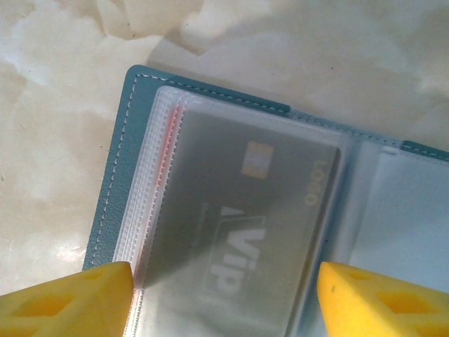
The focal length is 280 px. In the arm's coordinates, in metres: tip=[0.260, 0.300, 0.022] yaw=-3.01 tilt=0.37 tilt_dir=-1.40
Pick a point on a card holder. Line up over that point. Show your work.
Card holder: pixel (233, 189)
Spot straight below the gripper: (226, 274)
Offset right in the image ≈ 0.003 m
Offset up in the image ≈ 0.030 m
Image right, in the arm's axes = (cos(yaw), sin(yaw)) = (cos(-3.01), sin(-3.01)) = (-0.991, -0.131)
Image up, in the arm's axes = (-sin(yaw), cos(yaw)) = (0.131, -0.991)
Move = offset right · image right + offset up · image up = 0.003 · (-0.991, -0.131) + 0.030 · (0.131, -0.991) = (0.001, -0.030) m
Goal = tip + move = (0.260, 0.300) + (0.001, -0.030) = (0.261, 0.270) m
Length of the move = √(0.001² + (-0.030)²) = 0.030 m
Lined up before moving (within 0.02 m)? 0.030 ≥ 0.02, so no
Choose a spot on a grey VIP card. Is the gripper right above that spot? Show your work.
Grey VIP card: pixel (245, 200)
Spot straight below the gripper: (226, 274)
Offset right in the image ≈ 0.008 m
Offset up in the image ≈ 0.026 m
Image right, in the arm's axes = (cos(yaw), sin(yaw)) = (cos(-3.01), sin(-3.01)) = (-0.991, -0.131)
Image up, in the arm's axes = (-sin(yaw), cos(yaw)) = (0.131, -0.991)
Move = offset right · image right + offset up · image up = 0.008 · (-0.991, -0.131) + 0.026 · (0.131, -0.991) = (-0.005, -0.027) m
Goal = tip + move = (0.260, 0.300) + (-0.005, -0.027) = (0.255, 0.273) m
Length of the move = √((-0.005)² + (-0.027)²) = 0.027 m
Lined up (within 0.02 m)? 0.027 ≥ 0.02, so no
